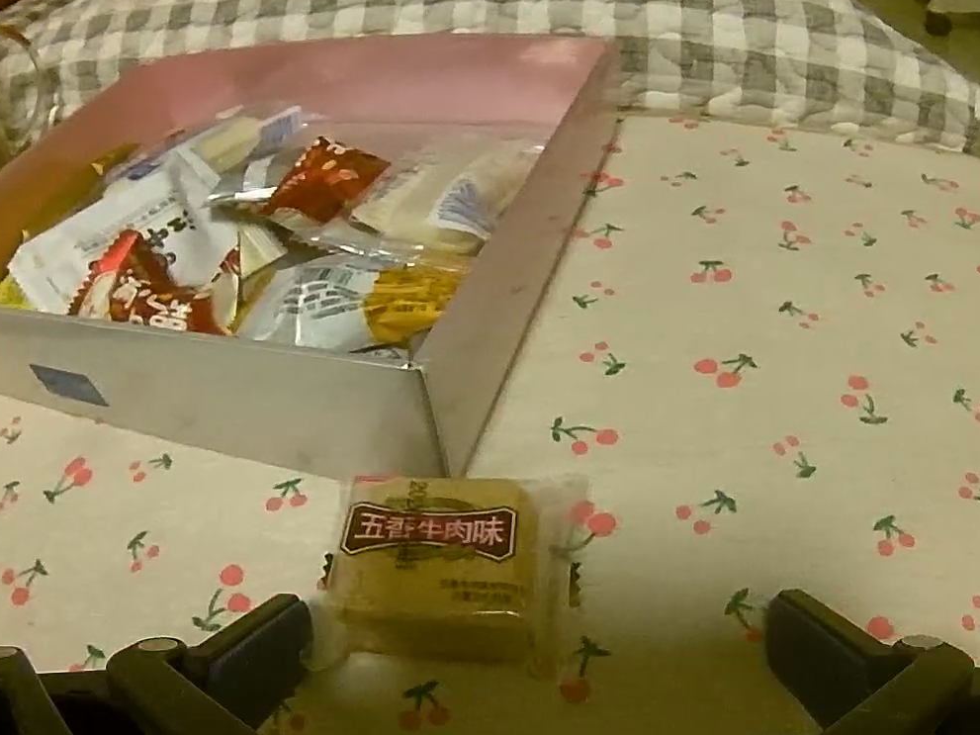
Can the hand, opened 13 centimetres, get around the brown snack packet? -> yes
